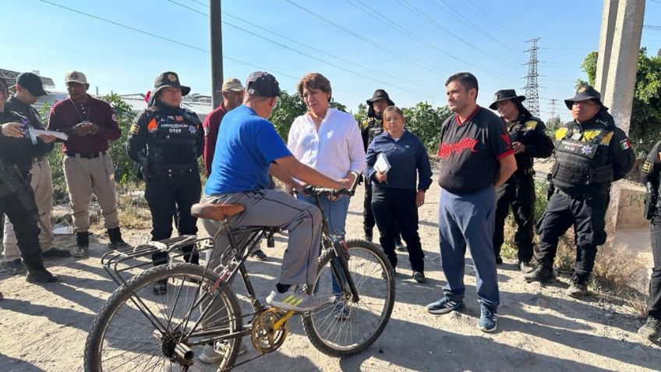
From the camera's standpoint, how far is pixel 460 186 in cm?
327

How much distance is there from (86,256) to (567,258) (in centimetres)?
600

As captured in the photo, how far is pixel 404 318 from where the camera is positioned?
11.8 ft

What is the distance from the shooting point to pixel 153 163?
13.1 feet

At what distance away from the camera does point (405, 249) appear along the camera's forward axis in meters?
5.52

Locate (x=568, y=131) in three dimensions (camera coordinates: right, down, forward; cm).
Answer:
(245, -56, 402)

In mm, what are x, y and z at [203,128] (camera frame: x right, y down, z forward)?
(-1460, -665, 4500)

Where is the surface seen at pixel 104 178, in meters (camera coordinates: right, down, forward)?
(-2.94, -0.09, 5.07)

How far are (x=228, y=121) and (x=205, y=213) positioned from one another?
620 mm

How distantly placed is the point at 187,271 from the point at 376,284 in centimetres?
157

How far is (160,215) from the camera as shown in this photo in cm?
405

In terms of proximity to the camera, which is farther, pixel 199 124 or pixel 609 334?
pixel 199 124

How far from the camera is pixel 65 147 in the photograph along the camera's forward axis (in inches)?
190

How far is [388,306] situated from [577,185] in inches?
89.5

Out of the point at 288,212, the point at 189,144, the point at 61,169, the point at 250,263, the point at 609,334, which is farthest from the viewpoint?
the point at 61,169

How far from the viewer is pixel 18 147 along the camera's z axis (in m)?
4.21

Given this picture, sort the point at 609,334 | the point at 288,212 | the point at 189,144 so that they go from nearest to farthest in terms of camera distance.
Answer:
the point at 288,212
the point at 609,334
the point at 189,144

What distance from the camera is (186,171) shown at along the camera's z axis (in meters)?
4.12

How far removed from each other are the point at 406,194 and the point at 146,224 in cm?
451

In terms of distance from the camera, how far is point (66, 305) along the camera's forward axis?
377cm

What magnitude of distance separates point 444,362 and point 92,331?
93.0 inches

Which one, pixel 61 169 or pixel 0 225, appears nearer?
pixel 0 225

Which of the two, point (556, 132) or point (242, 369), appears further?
point (556, 132)
